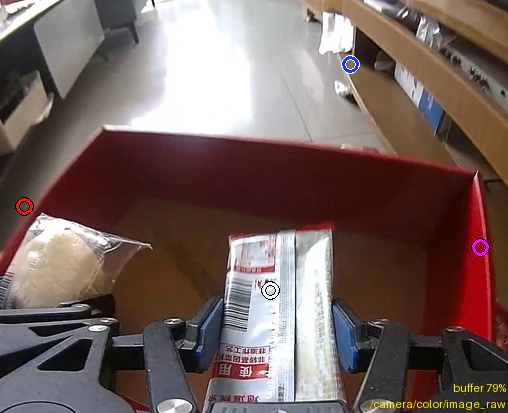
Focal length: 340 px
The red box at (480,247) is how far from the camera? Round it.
6 inches.
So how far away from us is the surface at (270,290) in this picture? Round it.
5 inches.
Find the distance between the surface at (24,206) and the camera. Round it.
28 inches.
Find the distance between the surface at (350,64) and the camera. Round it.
29 inches.
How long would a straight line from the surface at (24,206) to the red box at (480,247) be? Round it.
35 inches.
